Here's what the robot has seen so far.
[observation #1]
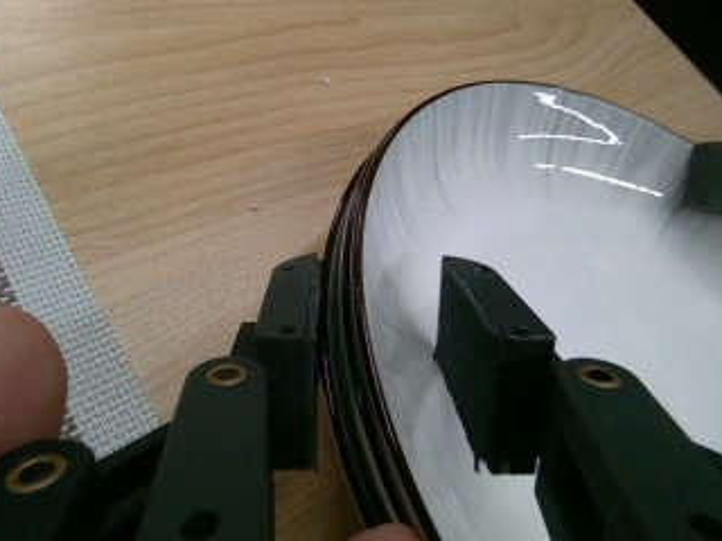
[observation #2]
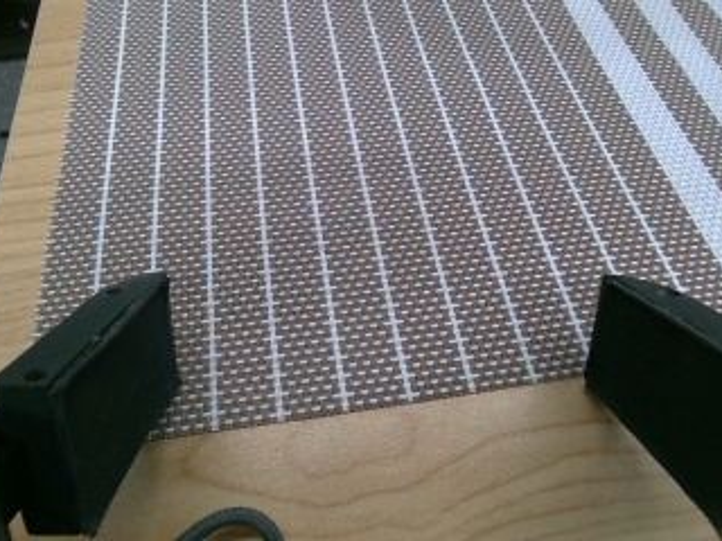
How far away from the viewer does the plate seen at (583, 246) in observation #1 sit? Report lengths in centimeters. 18
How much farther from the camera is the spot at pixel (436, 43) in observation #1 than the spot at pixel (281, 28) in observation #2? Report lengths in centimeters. 9
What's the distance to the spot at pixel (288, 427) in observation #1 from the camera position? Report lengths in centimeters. 7
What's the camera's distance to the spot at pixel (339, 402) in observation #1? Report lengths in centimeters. 8
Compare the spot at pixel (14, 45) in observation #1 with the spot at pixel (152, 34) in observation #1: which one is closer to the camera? spot at pixel (14, 45) in observation #1
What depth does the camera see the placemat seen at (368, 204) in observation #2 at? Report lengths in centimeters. 12
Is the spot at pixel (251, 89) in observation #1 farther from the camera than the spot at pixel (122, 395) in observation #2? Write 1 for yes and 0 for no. 1
